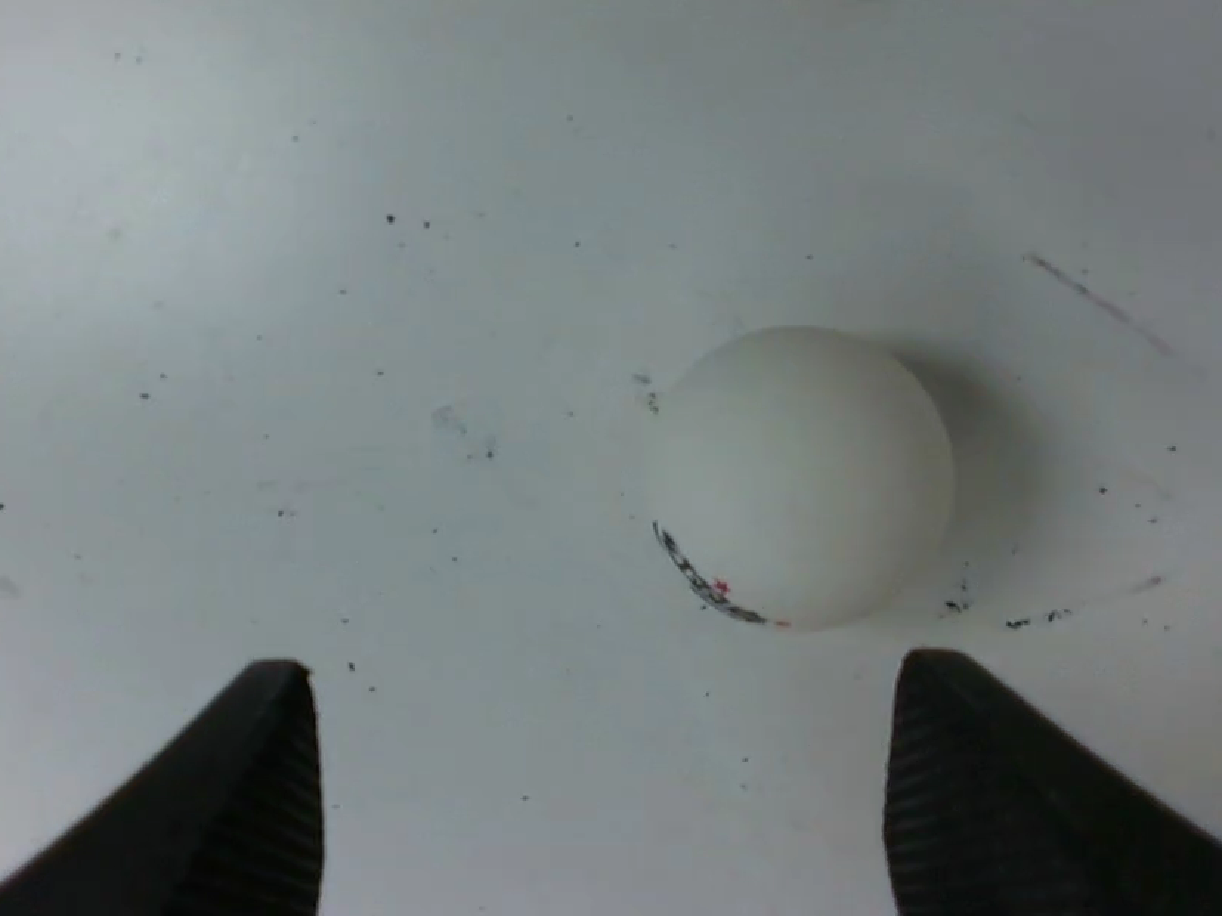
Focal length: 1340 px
Tell me the width of the plain ball at column 798, row 445 in the real world. In cm, please. Roughly is fine.
Answer:
~4 cm
Looking at this photo, what's the depth of the plain ball at column 798, row 445? In cm, please. Roughly is fine.
Answer:
~16 cm
